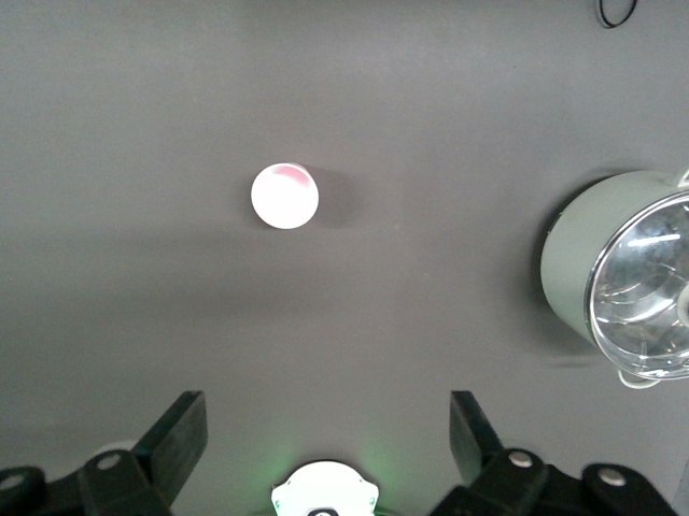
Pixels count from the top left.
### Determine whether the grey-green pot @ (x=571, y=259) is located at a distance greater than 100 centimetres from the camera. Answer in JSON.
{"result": false}

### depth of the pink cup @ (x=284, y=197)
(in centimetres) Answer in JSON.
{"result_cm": 49.3}

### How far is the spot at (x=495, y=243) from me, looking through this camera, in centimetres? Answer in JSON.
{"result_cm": 60.1}

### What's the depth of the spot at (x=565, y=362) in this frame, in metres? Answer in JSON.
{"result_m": 0.676}

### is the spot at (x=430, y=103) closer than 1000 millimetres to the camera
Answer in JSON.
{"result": true}

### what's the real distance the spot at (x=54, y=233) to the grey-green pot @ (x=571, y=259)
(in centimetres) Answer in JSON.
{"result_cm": 68.2}

